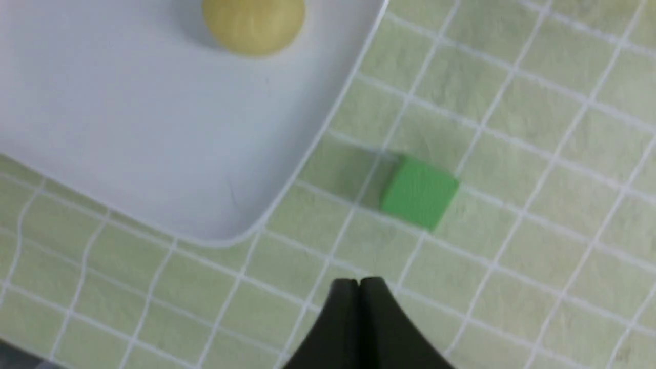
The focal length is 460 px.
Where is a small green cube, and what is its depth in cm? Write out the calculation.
Pixel: (422, 187)
Opposite edges: (390, 181), (447, 206)
Size in pixels = sqrt((447 - 390)^2 + (206 - 181)^2) = 62 px
Physical size ≈ 3.5 cm
Depth = focal length * physical size / size in pixels = 460 * 3.5 / 62 = 26.0 cm
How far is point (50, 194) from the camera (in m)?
0.315
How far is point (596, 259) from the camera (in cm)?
29.5
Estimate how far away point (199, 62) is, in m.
0.291
